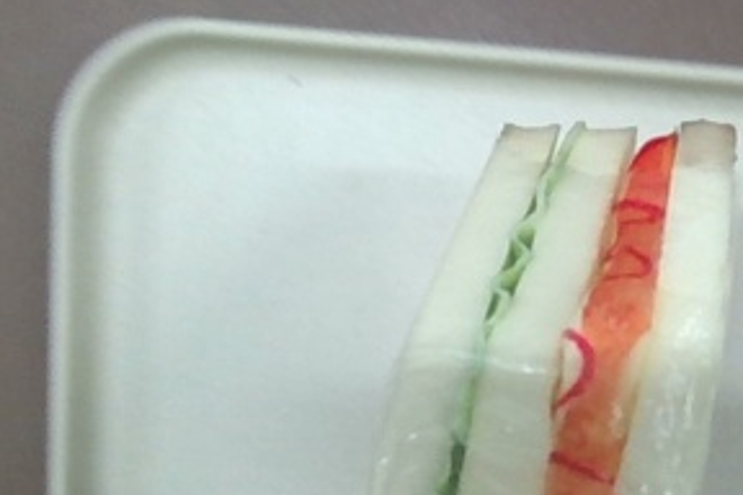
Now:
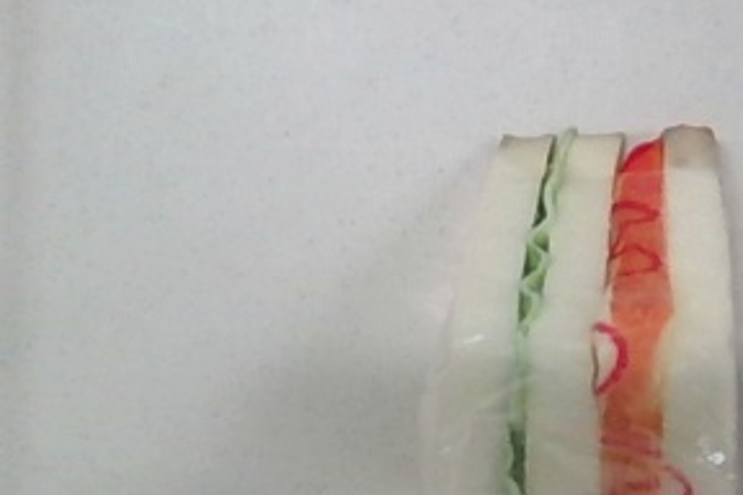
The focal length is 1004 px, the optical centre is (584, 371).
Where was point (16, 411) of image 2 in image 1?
out of view
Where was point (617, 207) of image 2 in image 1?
moved
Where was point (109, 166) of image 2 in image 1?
[220, 302]
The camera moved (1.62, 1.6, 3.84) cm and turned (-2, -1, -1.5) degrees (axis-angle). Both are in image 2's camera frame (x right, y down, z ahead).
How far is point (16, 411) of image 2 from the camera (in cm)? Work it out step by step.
Same point in image 1: out of view, so can't triangulate
Depth ≈ 22.8 cm
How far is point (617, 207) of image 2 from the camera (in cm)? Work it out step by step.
Same point in image 1: it moved, so can't triangulate
Depth ≈ 17.4 cm
